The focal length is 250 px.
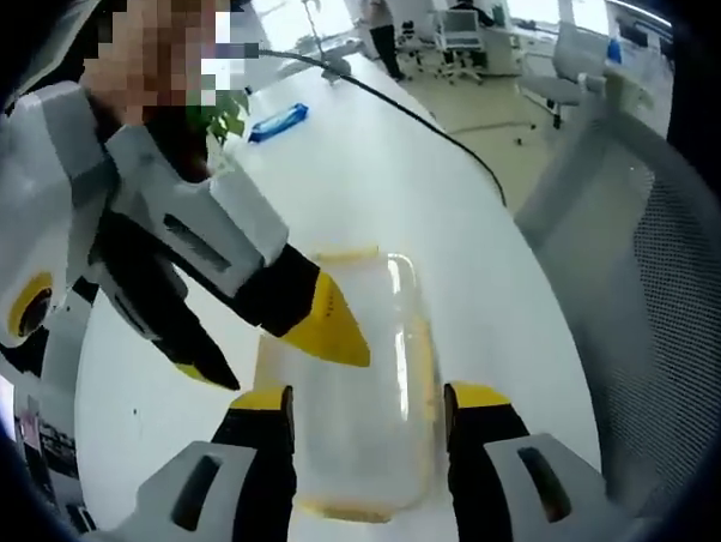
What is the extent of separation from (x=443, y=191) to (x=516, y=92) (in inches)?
114.10

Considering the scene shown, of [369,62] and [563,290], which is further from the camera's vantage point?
[369,62]

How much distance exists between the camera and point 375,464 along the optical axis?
16.2 cm

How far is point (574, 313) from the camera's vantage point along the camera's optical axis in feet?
0.629

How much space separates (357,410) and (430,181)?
283mm

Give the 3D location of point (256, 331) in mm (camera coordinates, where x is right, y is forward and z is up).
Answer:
(-116, 262, -68)

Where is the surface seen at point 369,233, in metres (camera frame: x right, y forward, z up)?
(0.010, 0.293, 0.044)

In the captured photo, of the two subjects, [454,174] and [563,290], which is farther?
[454,174]

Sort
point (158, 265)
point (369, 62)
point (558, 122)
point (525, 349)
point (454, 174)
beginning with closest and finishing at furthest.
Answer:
point (158, 265)
point (525, 349)
point (454, 174)
point (369, 62)
point (558, 122)

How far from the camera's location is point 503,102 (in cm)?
178.2

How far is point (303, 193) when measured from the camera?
376 mm

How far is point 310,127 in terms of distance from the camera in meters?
0.530

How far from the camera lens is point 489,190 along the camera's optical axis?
0.918 feet

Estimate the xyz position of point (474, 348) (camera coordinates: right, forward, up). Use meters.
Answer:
(0.096, 0.192, -0.066)

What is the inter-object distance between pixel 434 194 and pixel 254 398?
0.955ft

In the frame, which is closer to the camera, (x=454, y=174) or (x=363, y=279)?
(x=363, y=279)

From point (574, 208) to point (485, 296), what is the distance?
136 millimetres

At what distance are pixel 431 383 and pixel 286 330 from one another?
0.152m

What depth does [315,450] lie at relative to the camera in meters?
0.179

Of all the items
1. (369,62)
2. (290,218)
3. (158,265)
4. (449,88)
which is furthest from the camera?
(449,88)

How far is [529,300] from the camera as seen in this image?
0.197 metres

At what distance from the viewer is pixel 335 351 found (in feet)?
0.310

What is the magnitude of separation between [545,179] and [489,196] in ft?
0.268
